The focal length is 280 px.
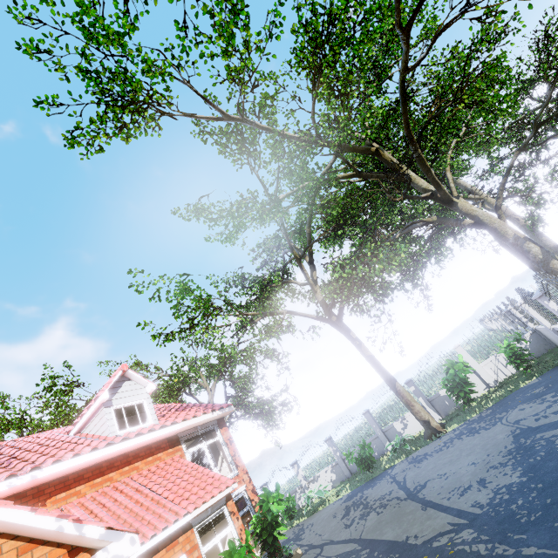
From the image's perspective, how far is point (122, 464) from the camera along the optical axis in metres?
9.80

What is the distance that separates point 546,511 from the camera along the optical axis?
189 inches

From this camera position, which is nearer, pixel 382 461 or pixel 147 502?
pixel 147 502

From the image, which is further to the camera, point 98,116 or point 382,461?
point 382,461

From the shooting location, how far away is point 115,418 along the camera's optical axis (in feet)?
35.2

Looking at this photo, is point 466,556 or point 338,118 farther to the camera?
point 338,118

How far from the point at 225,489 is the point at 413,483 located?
6595mm

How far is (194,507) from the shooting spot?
8086 millimetres

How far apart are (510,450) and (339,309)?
1015 cm

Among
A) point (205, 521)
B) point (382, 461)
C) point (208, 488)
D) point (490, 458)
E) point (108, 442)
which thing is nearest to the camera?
point (490, 458)

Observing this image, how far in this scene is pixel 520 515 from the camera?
201 inches

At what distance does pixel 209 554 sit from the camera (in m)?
9.46

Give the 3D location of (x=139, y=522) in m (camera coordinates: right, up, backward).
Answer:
(-3.71, -6.50, -7.44)

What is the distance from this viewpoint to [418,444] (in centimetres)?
1370

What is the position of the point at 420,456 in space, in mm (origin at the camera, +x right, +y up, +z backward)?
(6185, -7746, -12180)

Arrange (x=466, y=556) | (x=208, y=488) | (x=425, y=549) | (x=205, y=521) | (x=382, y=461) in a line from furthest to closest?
(x=382, y=461) > (x=208, y=488) > (x=205, y=521) > (x=425, y=549) > (x=466, y=556)

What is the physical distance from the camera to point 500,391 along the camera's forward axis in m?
12.7

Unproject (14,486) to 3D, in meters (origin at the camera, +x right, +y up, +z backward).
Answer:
(-6.93, -5.44, -7.30)

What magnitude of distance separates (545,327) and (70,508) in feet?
57.2

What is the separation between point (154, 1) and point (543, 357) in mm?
19279

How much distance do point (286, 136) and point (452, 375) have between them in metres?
13.2

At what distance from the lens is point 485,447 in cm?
868

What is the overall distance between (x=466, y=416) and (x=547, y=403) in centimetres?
466
